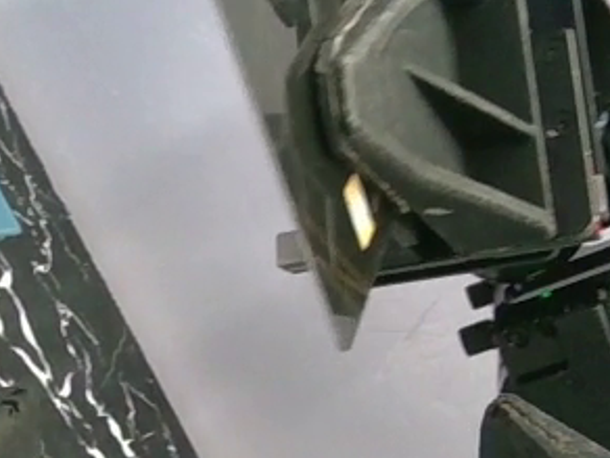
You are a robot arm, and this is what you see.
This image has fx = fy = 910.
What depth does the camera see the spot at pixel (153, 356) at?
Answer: Around 65.6 centimetres.
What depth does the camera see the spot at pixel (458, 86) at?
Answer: Around 20.1 centimetres.
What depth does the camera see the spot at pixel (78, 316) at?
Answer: Around 59.1 centimetres.
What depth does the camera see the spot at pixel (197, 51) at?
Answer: Around 64.1 centimetres.
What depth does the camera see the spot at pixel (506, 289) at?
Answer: Around 28.2 centimetres.
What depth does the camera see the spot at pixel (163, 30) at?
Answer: Around 64.4 centimetres.
